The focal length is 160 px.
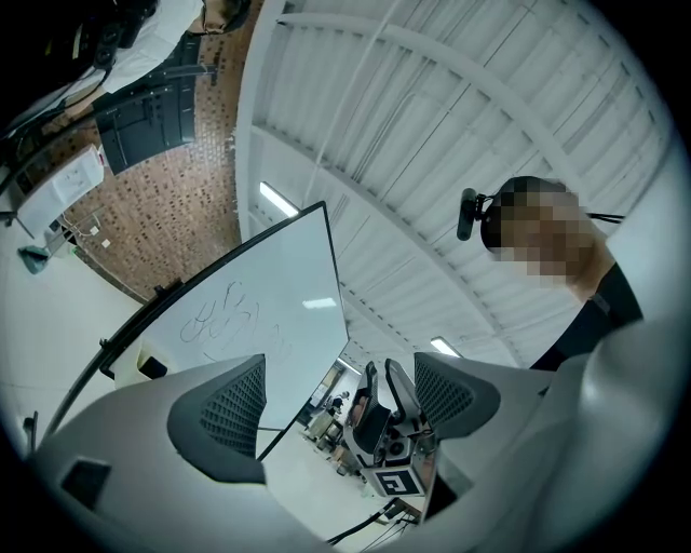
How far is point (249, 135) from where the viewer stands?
169.8 cm

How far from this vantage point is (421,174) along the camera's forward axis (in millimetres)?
1317

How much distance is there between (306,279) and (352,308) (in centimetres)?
250.2

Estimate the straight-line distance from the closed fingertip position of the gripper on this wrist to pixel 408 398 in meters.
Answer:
0.146

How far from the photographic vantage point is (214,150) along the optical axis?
1456mm

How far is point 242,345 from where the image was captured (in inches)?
18.82

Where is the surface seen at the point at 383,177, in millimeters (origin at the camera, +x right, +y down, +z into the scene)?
(422, -1011, 1524)

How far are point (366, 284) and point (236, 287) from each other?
239.4 cm

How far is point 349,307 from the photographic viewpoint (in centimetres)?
315.3

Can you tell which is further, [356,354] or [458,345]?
[356,354]

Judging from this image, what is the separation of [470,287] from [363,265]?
150.8 cm

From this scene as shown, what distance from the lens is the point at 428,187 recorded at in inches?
53.66

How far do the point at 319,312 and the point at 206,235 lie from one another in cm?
294.6

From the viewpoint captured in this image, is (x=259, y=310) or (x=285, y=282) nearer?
(x=259, y=310)

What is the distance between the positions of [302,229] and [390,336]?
9.793 ft

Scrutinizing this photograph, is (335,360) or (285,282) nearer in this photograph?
(285,282)

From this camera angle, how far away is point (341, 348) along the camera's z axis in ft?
4.276

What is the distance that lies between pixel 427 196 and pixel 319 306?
1464 mm

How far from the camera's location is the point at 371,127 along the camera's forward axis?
48.92 inches

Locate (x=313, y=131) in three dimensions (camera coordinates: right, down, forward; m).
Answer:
(-0.344, -1.666, 1.511)

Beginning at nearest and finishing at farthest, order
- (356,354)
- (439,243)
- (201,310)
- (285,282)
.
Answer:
(201,310)
(285,282)
(439,243)
(356,354)

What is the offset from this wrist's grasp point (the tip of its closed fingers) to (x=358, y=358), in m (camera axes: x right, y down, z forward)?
(0.473, 2.522, 4.559)

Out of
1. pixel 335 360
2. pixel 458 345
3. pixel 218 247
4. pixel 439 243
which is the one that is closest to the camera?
pixel 335 360

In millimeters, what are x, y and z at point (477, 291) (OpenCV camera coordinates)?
(1668, 206, 1679)

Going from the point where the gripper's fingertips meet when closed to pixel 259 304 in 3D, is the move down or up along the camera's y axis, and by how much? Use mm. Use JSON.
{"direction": "down", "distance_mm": 47}

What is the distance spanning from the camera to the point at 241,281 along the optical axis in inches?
17.04

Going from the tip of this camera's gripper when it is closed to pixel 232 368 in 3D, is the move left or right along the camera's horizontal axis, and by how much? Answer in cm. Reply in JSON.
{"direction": "left", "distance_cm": 6.0}
